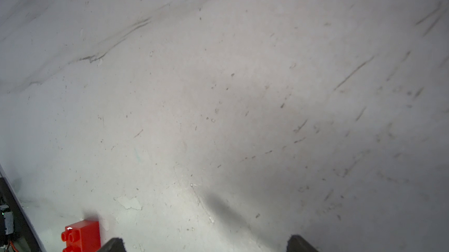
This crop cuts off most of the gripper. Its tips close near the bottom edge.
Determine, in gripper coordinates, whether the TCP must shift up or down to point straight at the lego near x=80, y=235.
Down
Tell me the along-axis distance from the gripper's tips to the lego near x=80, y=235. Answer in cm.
5.9 centimetres
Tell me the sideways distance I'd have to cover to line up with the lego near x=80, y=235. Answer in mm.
Left: 127 millimetres
